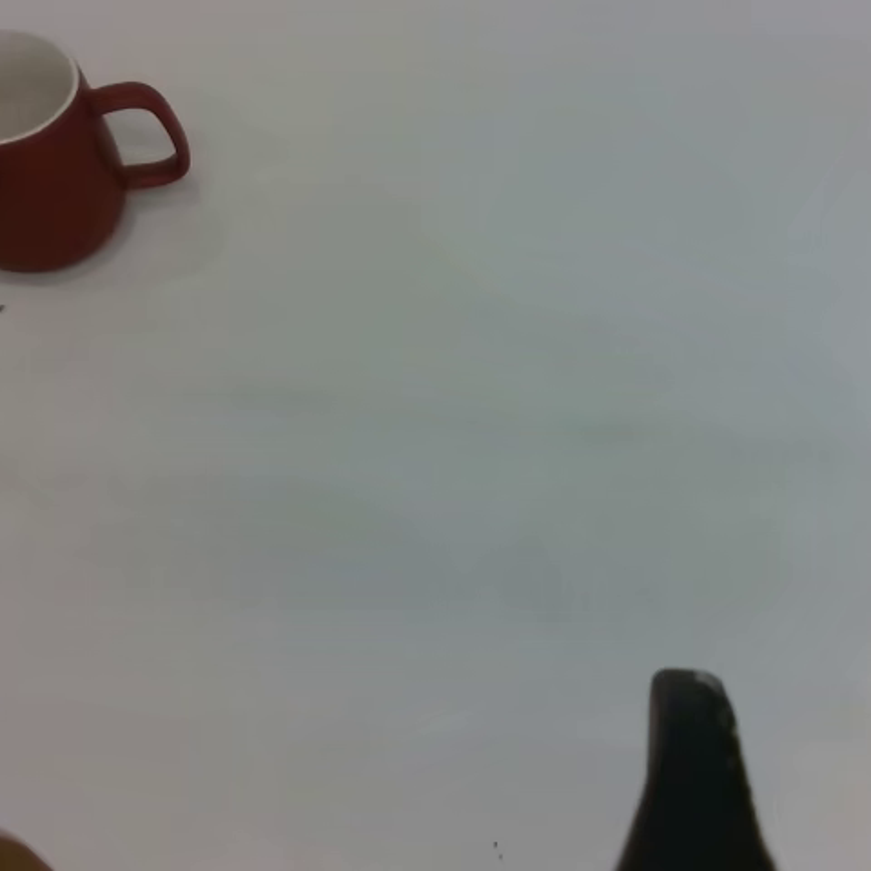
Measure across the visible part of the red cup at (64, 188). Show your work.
Real size ≈ 10.0 cm
Opposite edges: (64, 53), (64, 265)
Apparent size = 265 − 53 = 212 px
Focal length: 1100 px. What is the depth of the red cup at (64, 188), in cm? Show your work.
Distance from the camera = focal length × real size / apparent size = 1100 × 10.0 / 212 = 51.9 cm
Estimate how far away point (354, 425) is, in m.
0.529
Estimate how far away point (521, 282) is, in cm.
57.8
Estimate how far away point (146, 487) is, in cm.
50.6
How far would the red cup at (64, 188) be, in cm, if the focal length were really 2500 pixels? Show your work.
Distance from the camera = focal length × real size / apparent size = 2500 × 10.0 / 212 = 117.9 cm
